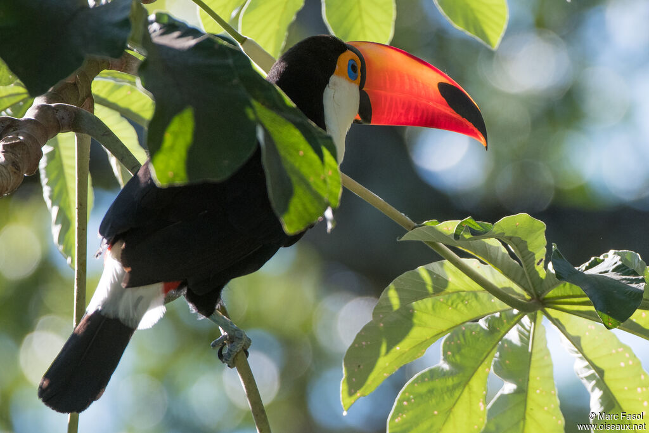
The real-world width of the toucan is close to 14.5 cm.
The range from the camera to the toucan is 92.6 cm.
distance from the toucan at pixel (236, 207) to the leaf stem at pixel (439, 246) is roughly 18.7 cm
